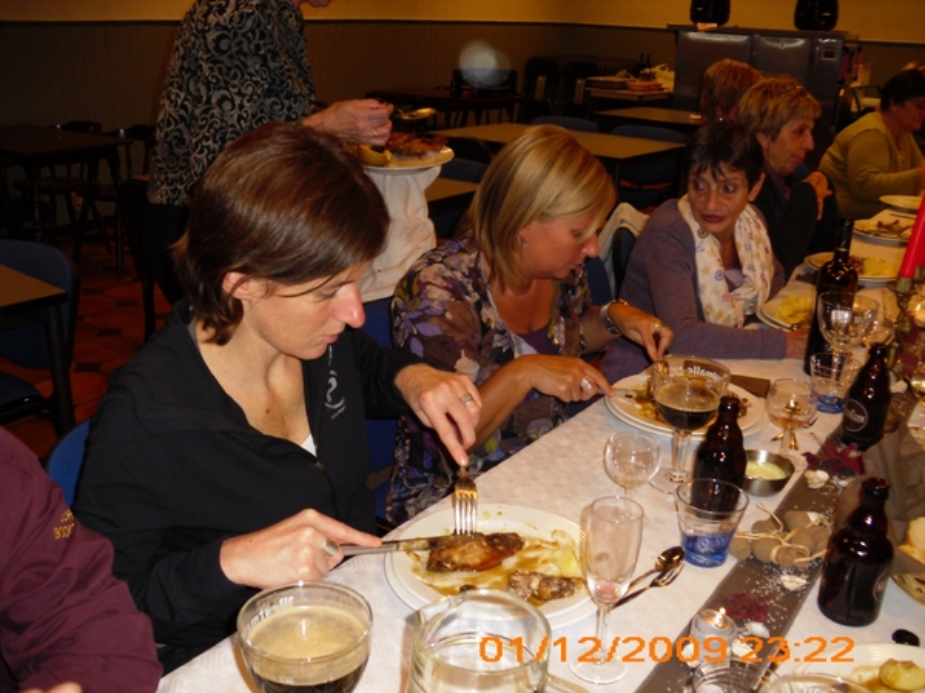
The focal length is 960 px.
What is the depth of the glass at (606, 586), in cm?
95.9
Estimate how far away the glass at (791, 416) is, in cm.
145.1
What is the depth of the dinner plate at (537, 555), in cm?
113.7
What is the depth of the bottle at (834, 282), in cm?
190.1
